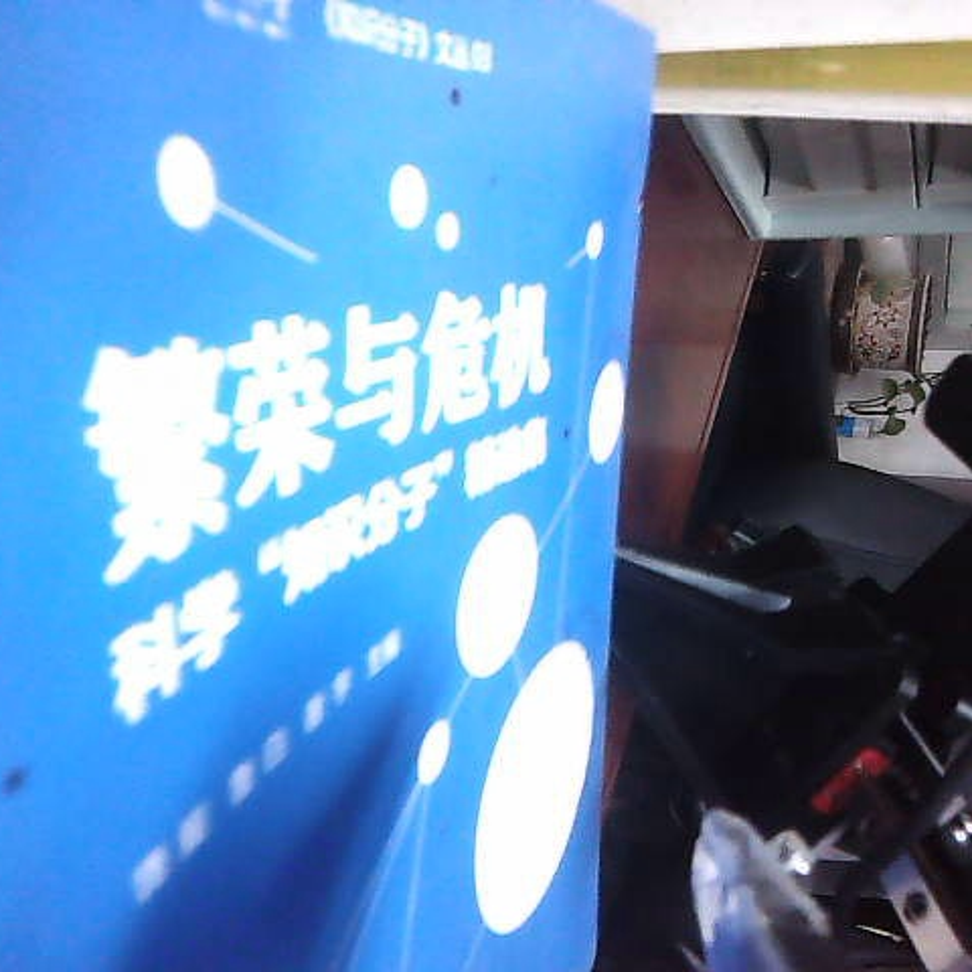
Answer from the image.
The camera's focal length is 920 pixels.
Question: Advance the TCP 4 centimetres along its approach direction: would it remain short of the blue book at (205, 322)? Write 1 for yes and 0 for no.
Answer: 0

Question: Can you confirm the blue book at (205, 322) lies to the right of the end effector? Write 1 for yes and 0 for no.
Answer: 0

